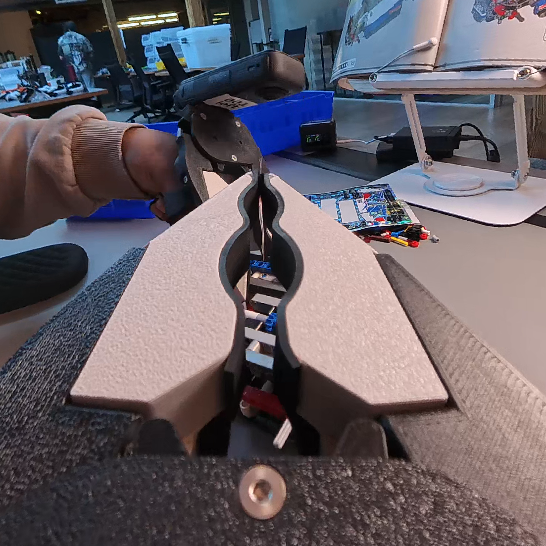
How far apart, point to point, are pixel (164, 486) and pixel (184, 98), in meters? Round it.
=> 0.32 m
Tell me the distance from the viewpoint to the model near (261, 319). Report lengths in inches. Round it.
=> 11 in
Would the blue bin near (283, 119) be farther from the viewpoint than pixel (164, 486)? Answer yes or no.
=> Yes
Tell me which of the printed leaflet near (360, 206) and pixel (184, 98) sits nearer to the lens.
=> Pixel (184, 98)
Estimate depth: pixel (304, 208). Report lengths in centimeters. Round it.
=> 11 cm
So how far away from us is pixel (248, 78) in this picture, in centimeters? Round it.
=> 27 cm
